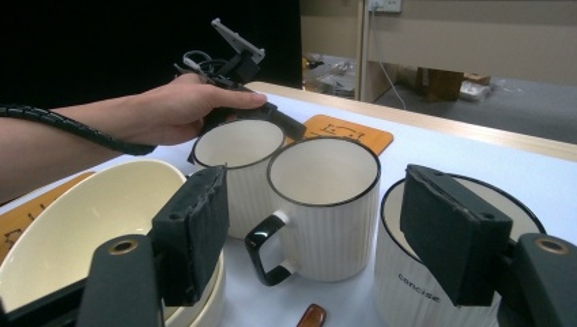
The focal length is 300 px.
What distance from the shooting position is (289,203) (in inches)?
7.94

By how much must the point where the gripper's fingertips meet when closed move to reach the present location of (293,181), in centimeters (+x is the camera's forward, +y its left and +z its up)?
(15.5, 0.4, -0.7)

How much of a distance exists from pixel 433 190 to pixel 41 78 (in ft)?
3.939

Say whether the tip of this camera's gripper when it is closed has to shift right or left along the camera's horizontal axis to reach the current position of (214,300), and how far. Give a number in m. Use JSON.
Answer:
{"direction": "left", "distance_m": 0.056}

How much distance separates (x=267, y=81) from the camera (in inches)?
66.87

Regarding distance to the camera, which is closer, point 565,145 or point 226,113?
point 226,113

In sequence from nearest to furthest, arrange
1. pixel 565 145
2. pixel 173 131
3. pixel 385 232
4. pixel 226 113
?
1. pixel 385 232
2. pixel 173 131
3. pixel 226 113
4. pixel 565 145

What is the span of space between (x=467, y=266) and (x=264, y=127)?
253 millimetres

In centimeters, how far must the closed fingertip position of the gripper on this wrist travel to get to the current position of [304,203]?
8.7

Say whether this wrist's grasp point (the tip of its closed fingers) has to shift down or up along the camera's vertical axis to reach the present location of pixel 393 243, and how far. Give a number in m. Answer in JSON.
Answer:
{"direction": "down", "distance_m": 0.037}

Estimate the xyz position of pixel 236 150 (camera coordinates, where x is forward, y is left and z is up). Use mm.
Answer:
(317, 55, 15)

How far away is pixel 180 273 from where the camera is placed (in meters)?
0.069

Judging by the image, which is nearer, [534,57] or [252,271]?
[252,271]

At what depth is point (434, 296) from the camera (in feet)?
0.528

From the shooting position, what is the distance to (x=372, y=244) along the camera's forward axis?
0.253 m

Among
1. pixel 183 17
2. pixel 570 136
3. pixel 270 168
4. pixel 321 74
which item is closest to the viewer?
pixel 270 168

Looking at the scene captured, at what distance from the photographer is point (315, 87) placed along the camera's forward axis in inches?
84.74

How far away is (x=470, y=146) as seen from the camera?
39.0 cm

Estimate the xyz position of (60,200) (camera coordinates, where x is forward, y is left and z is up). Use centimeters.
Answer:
(20.0, 15.5, -2.5)

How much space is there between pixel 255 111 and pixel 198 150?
0.101m

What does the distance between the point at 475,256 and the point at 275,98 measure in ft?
1.769

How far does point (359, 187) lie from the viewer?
0.840 ft

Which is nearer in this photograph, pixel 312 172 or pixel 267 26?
pixel 312 172

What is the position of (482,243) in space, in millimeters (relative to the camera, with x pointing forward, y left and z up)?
(66, -44, -17)

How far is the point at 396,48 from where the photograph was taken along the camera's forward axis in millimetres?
1611

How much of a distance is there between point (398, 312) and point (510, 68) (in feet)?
5.185

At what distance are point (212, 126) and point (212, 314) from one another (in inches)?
8.63
